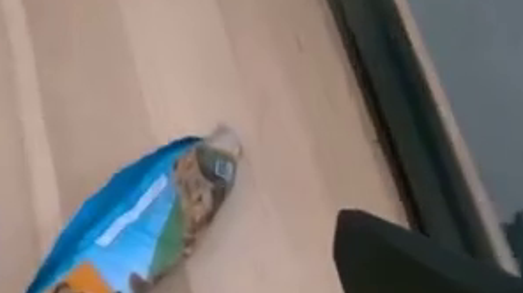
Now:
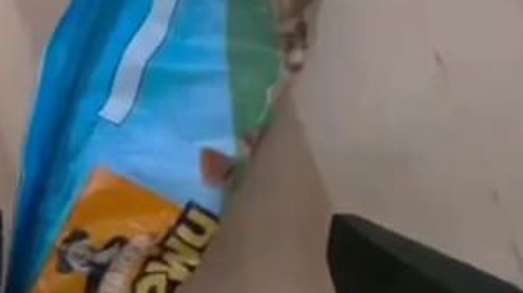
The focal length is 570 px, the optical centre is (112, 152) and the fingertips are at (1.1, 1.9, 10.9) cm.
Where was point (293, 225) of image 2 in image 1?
out of view
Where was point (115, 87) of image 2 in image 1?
[107, 232]
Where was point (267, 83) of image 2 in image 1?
[170, 256]
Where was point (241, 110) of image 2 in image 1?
[154, 262]
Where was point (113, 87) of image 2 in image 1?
[106, 231]
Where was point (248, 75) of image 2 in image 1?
[163, 249]
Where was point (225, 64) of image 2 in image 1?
[156, 241]
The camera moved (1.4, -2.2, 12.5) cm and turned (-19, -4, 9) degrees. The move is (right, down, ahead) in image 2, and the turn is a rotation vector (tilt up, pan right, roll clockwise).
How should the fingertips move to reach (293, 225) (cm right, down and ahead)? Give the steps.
Same point in image 1: out of view, so can't triangulate
Depth ≈ 12.0 cm
Right of the camera = (x - centre x) * depth / focal length = (293 - 112) * 12.0 / 570 = 3.8 cm
Down from the camera = (y - centre y) * depth / focal length = (225 - 152) * 12.0 / 570 = 1.5 cm
From the fingertips = (right, down, depth) - fingertips = (3.8, 1.5, 12.0) - (1.1, 1.9, 10.9) = (2.7, -0.4, 1.1) cm
Would the fingertips close on that exact spot? maybe
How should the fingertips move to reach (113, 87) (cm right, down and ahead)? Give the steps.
Same point in image 1: (106, 231)
Lens distortion: too large to triangulate
Depth ≈ 8.9 cm
Right of the camera = (x - centre x) * depth / focal length = (113 - 112) * 8.9 / 570 = 0.0 cm
Down from the camera = (y - centre y) * depth / focal length = (87 - 152) * 8.9 / 570 = -1.0 cm
From the fingertips = (right, down, depth) - fingertips = (0.0, -1.0, 8.9) - (1.1, 1.9, 10.9) = (-1.1, -2.9, -2.0) cm
Would the fingertips close on that exact spot? no
